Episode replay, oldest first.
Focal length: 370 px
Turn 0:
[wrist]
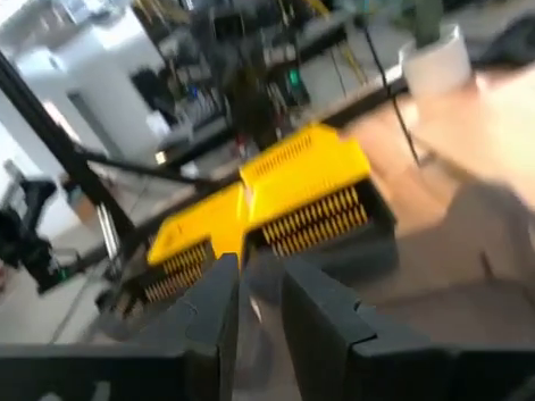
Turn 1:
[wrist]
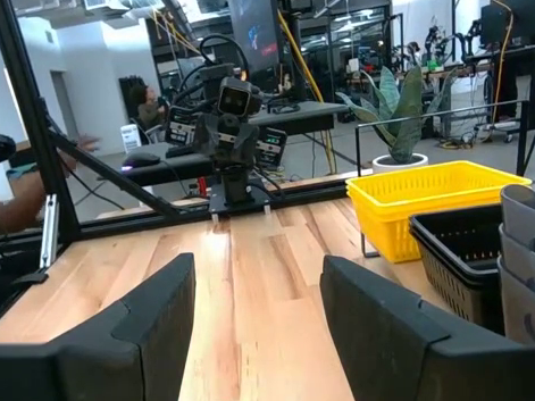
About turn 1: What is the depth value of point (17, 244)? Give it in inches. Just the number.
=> 28.6
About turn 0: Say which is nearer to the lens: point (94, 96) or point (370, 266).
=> point (370, 266)
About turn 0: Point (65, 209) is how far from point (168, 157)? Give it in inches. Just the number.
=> 152.0
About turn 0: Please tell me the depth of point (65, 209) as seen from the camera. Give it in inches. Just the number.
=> 168.6
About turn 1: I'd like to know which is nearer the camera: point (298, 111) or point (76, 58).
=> point (298, 111)
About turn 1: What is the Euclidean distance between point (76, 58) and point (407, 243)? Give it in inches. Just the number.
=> 190.2
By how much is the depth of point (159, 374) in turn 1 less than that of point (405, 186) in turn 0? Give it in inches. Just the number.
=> 15.6
